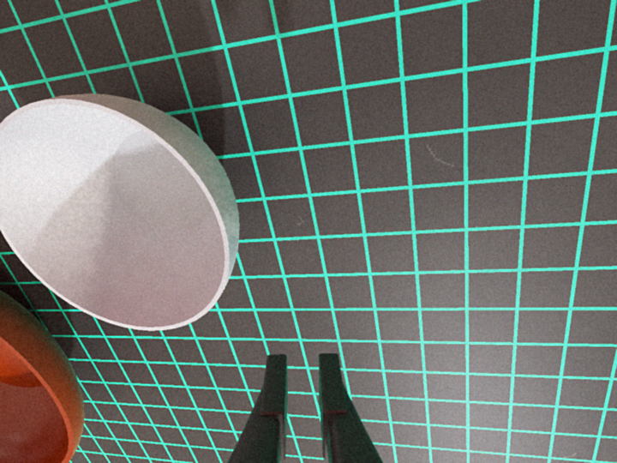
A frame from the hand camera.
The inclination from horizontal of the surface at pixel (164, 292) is 69°.
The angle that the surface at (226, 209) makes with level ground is 85°.
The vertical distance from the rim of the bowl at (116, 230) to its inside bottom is 4.2 cm.
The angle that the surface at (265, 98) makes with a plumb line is 90°.
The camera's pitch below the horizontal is 57°.
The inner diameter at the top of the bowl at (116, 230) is 8.9 cm.
